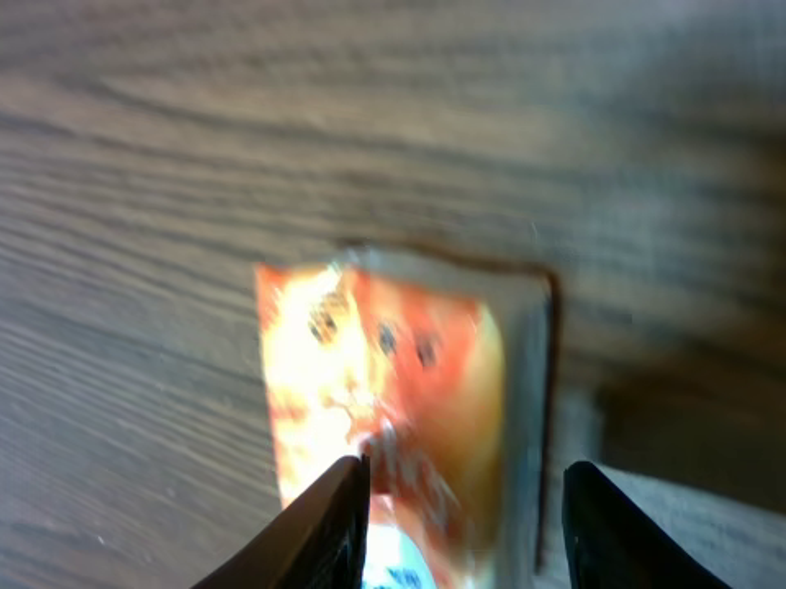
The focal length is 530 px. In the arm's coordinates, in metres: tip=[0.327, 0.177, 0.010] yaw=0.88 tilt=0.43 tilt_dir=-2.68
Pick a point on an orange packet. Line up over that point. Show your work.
Orange packet: at (426, 401)
Where the gripper would land: (482, 468)
Gap right in the image ≈ -0.012 m
Gap up in the image ≈ 0.012 m
Image right, in the arm's axes = (cos(yaw), sin(yaw)) = (cos(0.88), sin(0.88)) = (0.637, 0.771)
Image up, in the arm's axes = (-sin(yaw), cos(yaw)) = (-0.771, 0.637)
Move = gap right × image right + gap up × image up = -0.012 × (0.637, 0.771) + 0.012 × (-0.771, 0.637) = (-0.017, -0.002) m
New position = tip + move = (0.327, 0.177) + (-0.017, -0.002) = (0.310, 0.175) m
Distance to move = √((-0.017)² + (-0.002)²) = 0.017 m
Lined up before the move (within 0.02 m)? 0.017 < 0.02, so yes
